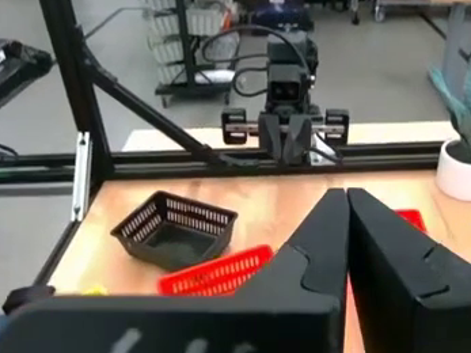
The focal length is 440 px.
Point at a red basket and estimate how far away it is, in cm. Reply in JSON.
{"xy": [213, 277], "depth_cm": 57.3}
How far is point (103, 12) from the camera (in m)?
4.458
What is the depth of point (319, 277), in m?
0.062
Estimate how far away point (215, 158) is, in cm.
81.1
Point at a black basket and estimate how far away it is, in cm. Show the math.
Position in the image: (174, 234)
Opposite edges: (161, 267), (182, 196)
Size in the image = √((182 − 161)² + (267 − 196)²) = 74 px
Physical size ≈ 11.6 cm
Depth = focal length × physical size ÷ size in the image = 440 × 11.6 ÷ 74 = 69.0 cm
